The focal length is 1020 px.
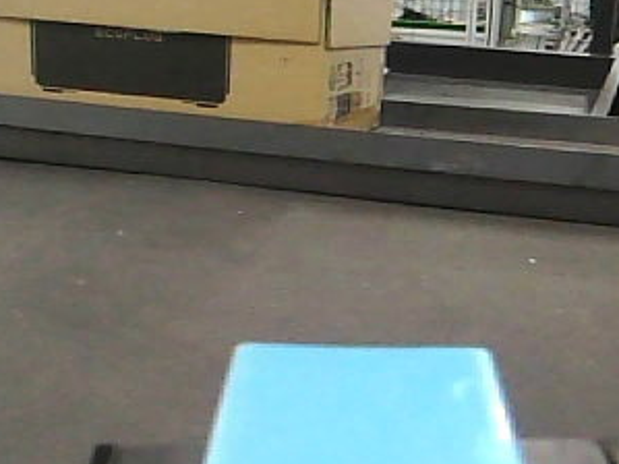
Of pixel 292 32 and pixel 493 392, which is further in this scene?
pixel 292 32

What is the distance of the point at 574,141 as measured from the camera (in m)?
1.22

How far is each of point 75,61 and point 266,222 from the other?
0.31 meters

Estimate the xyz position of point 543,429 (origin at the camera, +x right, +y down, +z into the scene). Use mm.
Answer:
(155, 131, 675)

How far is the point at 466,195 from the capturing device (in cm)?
104.3

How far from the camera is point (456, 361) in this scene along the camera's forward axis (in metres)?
0.11

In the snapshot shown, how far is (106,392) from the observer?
0.72 meters

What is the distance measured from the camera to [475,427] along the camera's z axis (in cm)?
9.9

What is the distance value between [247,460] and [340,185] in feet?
3.26

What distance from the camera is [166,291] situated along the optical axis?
2.881 ft

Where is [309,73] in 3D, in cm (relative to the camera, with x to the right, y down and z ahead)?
(0.0, -16.6, 108.2)

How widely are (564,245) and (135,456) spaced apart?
89.2 cm

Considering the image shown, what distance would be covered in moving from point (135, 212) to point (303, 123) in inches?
7.61

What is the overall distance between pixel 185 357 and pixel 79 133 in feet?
1.52

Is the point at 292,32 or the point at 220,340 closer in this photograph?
the point at 220,340

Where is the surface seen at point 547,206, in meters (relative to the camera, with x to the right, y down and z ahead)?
(0.238, -0.026, 1.020)

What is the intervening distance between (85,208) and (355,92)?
328 millimetres

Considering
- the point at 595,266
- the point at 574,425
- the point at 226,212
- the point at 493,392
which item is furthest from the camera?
the point at 226,212

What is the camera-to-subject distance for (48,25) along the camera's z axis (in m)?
1.16

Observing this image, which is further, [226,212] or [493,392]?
[226,212]

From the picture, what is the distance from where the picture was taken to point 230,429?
0.330 feet

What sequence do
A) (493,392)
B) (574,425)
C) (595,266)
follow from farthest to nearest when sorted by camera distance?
1. (595,266)
2. (574,425)
3. (493,392)

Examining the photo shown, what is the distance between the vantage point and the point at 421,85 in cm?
175.0
